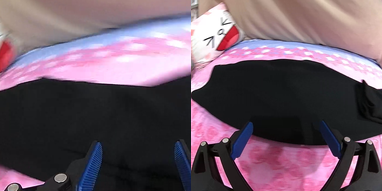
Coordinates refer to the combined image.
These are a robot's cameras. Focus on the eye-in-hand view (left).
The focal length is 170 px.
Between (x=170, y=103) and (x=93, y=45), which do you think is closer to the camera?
(x=170, y=103)

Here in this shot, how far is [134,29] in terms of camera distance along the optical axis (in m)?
0.506

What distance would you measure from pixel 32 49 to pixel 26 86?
439 mm

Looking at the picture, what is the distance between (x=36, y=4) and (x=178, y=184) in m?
0.647

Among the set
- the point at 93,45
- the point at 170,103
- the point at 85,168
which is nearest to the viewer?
the point at 85,168

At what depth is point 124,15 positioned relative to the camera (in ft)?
1.545

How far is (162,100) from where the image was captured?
223 millimetres

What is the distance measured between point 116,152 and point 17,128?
226 mm

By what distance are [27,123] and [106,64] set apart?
0.224 metres

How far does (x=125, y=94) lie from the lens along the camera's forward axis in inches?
10.16

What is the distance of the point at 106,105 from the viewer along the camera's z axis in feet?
0.850

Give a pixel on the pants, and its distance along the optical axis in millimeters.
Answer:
(110, 121), 237 millimeters

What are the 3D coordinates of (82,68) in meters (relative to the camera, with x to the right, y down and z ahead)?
(-0.035, -0.069, 0.440)

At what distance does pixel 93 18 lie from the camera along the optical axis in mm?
517

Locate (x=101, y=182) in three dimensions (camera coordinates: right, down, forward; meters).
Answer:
(0.002, 0.100, 0.180)

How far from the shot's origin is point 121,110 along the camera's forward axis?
0.241 m

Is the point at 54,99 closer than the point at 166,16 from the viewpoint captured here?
Yes

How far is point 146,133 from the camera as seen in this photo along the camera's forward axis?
19.8 cm
